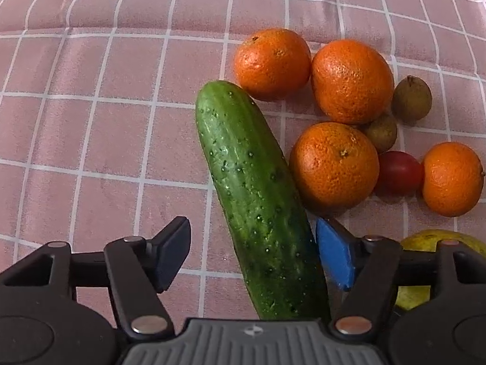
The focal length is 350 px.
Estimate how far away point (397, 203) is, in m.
0.193
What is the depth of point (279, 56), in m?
0.177
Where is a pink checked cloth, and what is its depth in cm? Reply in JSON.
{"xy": [55, 27], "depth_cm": 21.6}
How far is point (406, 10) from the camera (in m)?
0.243
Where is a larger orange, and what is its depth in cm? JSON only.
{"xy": [350, 78], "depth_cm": 16.4}
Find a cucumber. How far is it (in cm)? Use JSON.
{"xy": [275, 247], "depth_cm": 13.8}
